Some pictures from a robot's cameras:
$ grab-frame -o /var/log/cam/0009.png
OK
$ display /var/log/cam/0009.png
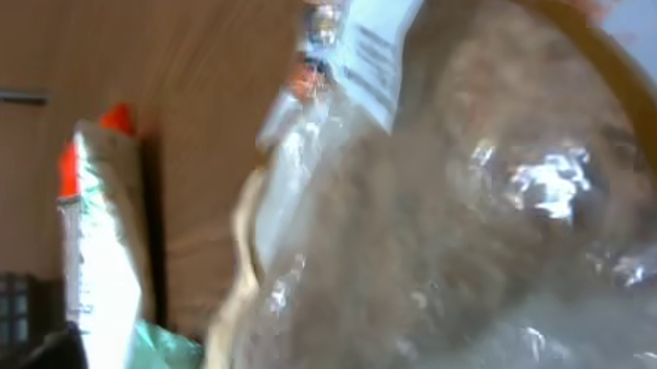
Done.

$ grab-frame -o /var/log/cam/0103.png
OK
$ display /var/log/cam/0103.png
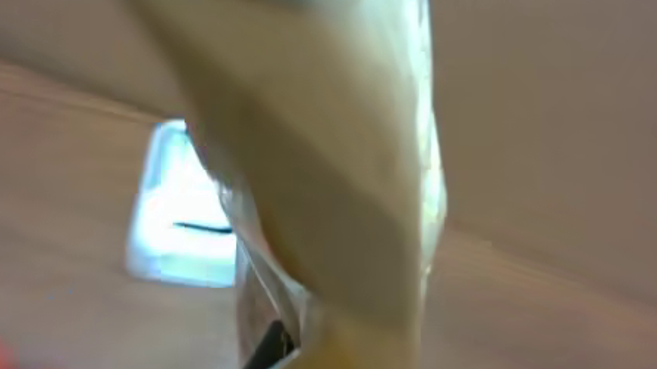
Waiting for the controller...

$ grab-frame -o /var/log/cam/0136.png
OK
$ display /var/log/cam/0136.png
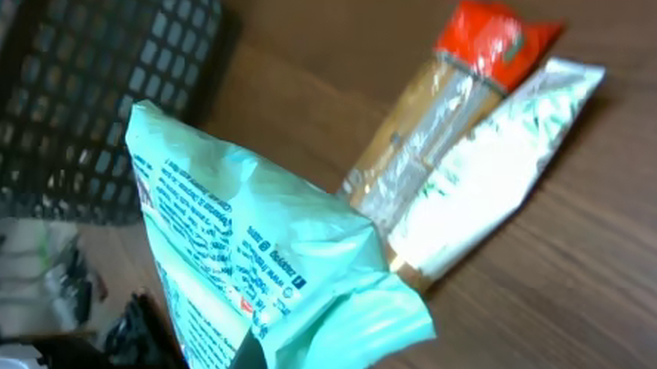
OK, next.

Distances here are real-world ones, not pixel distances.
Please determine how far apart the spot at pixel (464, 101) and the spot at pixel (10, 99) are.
~435 millimeters.
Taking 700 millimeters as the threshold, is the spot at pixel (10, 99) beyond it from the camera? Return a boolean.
False
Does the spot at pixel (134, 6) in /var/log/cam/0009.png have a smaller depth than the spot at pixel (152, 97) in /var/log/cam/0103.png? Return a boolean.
True
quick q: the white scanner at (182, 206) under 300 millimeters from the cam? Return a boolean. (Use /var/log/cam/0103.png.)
False
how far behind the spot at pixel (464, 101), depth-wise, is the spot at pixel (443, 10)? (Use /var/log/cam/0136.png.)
~77 millimeters.
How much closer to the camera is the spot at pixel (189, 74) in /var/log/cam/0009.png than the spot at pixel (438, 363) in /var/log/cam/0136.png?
133 millimeters.
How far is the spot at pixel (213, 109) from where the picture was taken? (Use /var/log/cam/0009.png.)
~219 millimeters.
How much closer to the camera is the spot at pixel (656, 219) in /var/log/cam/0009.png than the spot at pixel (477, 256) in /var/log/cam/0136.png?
302 millimeters.
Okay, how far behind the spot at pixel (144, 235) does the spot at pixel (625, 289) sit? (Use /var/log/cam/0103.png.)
~195 millimeters.
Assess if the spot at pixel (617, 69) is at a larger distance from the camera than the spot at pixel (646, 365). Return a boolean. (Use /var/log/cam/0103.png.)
False
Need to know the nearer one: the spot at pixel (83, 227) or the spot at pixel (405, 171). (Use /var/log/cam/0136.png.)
The spot at pixel (405, 171).
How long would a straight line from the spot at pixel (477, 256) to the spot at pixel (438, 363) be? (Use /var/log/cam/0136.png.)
~88 millimeters.
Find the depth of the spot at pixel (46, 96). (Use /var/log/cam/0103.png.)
~465 millimeters.
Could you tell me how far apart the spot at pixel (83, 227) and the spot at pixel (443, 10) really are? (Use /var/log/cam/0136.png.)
~698 millimeters.
